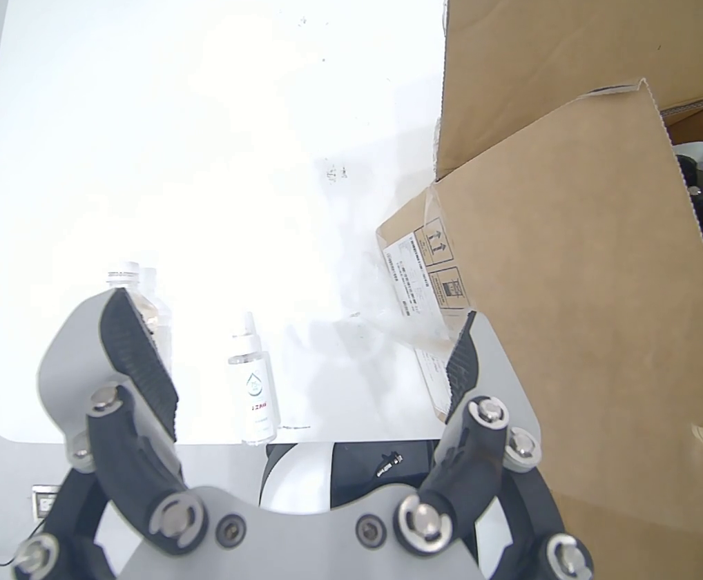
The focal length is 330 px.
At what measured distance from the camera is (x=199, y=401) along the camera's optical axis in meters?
0.350

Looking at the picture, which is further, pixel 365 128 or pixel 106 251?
pixel 365 128

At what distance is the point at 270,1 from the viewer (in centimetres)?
38.6

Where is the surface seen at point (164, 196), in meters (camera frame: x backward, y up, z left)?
(-0.351, 0.108, 0.212)

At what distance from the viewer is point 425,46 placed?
42.3 centimetres

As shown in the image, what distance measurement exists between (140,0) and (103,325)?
1.603ft

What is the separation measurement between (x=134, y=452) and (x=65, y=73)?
490 mm

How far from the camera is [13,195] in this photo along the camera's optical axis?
315 mm

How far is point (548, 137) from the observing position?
0.153 metres

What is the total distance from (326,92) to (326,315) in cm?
26.6

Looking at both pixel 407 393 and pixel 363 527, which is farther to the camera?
pixel 407 393

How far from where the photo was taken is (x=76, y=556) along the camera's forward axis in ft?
0.186

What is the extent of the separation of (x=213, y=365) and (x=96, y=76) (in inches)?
14.47

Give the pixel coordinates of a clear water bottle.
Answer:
(132, 275)

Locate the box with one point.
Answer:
(567, 311)

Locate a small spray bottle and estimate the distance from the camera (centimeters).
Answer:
(253, 388), 32.5 centimeters

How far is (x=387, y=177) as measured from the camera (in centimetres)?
40.6

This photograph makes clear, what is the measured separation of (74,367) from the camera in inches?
2.92

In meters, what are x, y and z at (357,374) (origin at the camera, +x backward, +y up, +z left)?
(-0.390, -0.099, -0.007)

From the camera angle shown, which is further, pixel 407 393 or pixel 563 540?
pixel 407 393
